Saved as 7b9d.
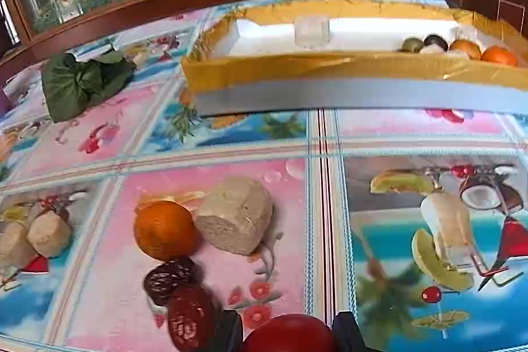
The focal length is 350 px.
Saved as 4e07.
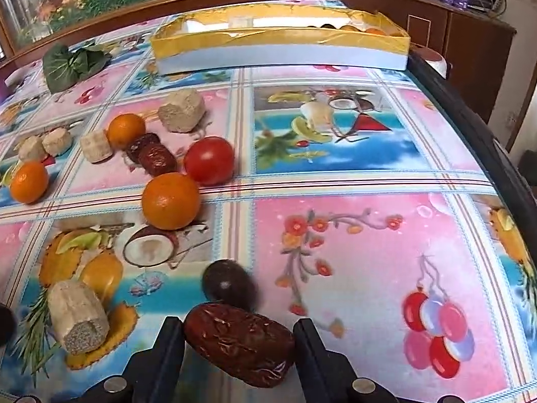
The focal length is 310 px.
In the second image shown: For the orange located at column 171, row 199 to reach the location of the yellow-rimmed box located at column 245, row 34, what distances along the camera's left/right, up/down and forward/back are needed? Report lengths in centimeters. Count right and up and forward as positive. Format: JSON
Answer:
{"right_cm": 4.3, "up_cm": 18.9, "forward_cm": 10.4}
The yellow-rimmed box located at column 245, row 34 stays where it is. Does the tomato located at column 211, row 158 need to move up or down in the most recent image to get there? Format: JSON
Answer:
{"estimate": "up"}
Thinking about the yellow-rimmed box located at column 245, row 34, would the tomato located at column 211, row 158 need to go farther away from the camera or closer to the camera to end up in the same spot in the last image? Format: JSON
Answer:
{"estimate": "farther"}
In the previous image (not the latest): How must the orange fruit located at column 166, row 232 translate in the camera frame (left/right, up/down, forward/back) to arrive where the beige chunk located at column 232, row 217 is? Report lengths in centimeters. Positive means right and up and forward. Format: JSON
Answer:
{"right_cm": 3.3, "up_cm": 0.7, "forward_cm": -0.5}
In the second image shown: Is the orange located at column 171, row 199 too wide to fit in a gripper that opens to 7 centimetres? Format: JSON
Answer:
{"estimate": false}
